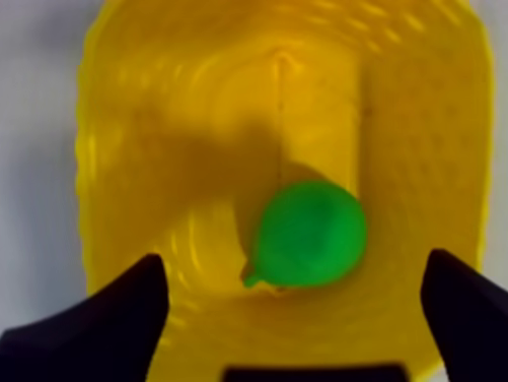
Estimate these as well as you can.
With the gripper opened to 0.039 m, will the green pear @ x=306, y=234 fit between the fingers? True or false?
False.

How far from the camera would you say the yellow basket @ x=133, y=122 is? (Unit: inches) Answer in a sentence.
The range from the camera to the yellow basket @ x=133, y=122 is 7.9 in.

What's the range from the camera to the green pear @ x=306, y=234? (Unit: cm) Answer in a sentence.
The green pear @ x=306, y=234 has a depth from the camera of 26.7 cm.

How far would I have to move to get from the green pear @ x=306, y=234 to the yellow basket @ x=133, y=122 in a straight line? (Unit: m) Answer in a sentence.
As the crow flies, the green pear @ x=306, y=234 to the yellow basket @ x=133, y=122 is 0.135 m.

